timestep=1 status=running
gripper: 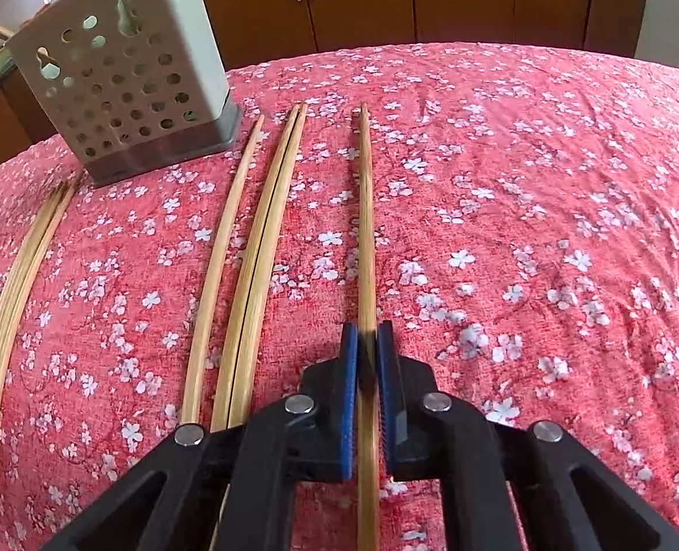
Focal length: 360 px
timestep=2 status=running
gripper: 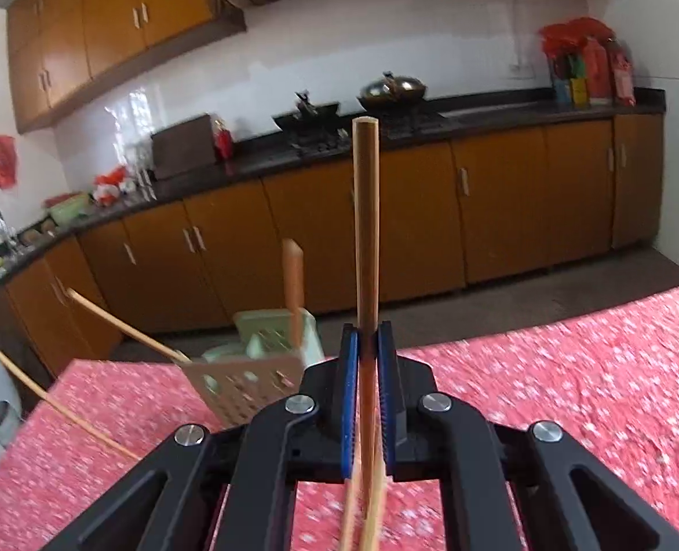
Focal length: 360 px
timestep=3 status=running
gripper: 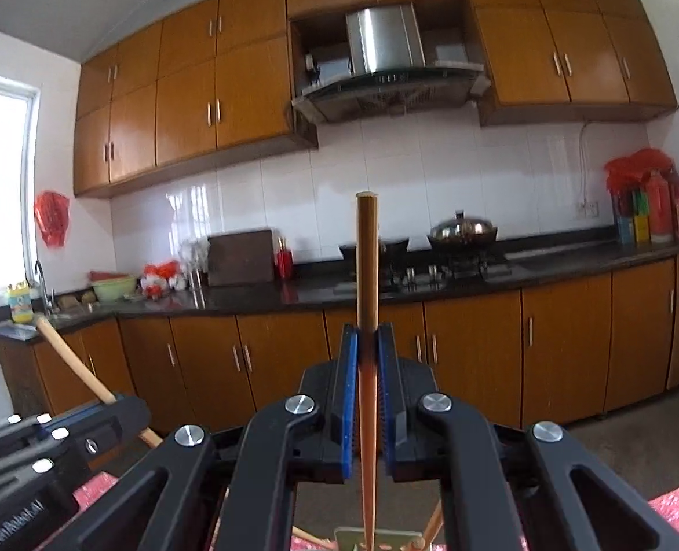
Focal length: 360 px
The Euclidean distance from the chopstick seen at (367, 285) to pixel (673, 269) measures 175.3 cm.
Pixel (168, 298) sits 185.6 cm from the camera.
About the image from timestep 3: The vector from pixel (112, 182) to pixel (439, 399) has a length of 234.4 cm.
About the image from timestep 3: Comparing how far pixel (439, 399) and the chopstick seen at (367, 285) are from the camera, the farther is the chopstick seen at (367, 285).
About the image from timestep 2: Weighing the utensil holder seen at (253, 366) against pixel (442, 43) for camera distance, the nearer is the utensil holder seen at (253, 366).
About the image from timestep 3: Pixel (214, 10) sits 153.6 cm from the camera.
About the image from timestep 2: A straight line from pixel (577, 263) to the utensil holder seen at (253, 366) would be 183.8 cm long.
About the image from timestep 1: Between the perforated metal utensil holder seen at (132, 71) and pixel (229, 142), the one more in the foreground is the perforated metal utensil holder seen at (132, 71).
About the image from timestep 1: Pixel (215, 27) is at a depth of 104.9 cm.
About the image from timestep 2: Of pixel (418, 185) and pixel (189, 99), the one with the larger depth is pixel (189, 99).
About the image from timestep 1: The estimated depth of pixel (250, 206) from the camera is 19.0 cm.
